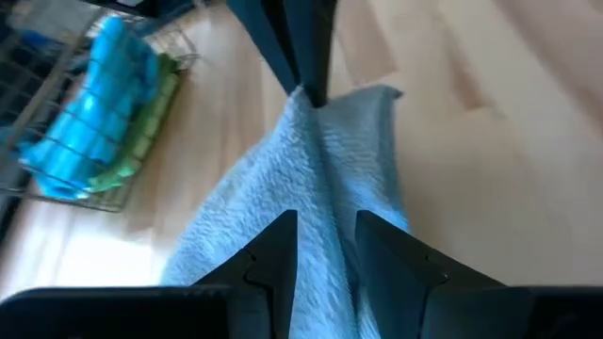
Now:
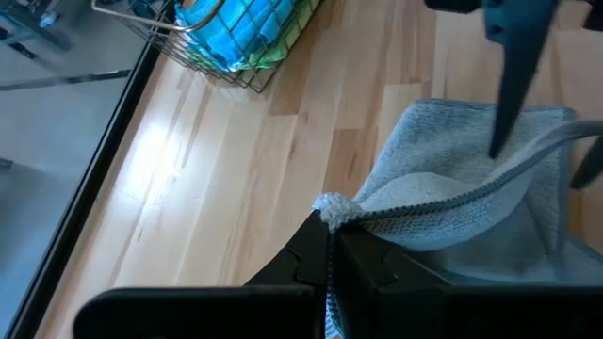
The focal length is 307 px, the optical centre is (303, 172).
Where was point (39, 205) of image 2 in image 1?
out of view
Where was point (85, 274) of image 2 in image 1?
out of view
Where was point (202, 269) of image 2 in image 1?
out of view
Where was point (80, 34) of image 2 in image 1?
out of view
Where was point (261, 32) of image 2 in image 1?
[92, 156]
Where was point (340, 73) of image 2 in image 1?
[189, 174]
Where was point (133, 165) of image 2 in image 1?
out of view
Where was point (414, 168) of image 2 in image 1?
hidden
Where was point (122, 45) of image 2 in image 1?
hidden
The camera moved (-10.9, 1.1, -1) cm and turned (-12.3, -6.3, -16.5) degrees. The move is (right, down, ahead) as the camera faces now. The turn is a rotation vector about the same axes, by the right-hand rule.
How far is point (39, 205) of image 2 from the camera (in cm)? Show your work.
Match in image 1: out of view, so can't triangulate
Depth by eye ≈ 201.8 cm
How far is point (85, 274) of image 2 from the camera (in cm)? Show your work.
Match in image 1: out of view, so can't triangulate
Depth by eye ≈ 35.3 cm
